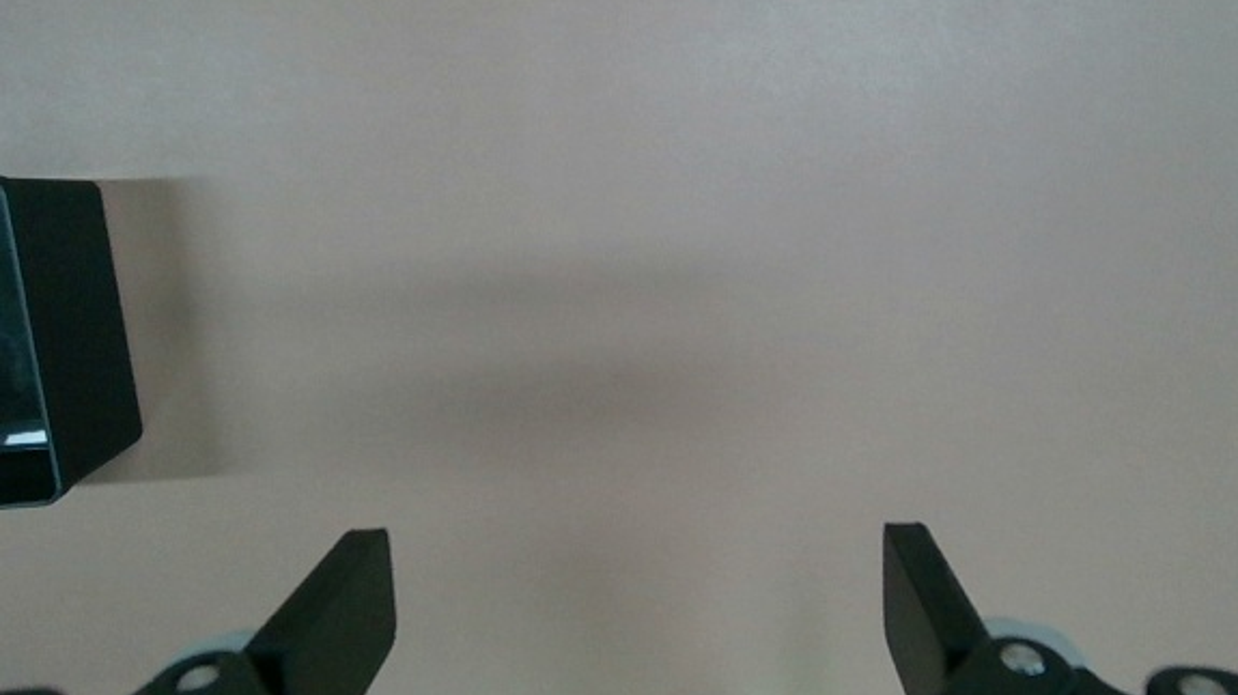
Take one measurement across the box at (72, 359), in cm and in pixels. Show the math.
Actual span ≈ 22.8 cm
Edges: (72, 181), (72, 487)
Span in the image = 487 − 181 = 306 px
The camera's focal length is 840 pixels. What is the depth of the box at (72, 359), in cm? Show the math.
Depth = focal length × actual span ÷ span in the image = 840 × 22.8 ÷ 306 = 62.6 cm
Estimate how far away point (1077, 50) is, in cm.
63.3
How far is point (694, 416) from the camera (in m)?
0.68
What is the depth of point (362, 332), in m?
0.68
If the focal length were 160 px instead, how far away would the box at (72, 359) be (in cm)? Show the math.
Depth = focal length × actual span ÷ span in the image = 160 × 22.8 ÷ 306 = 11.9 cm
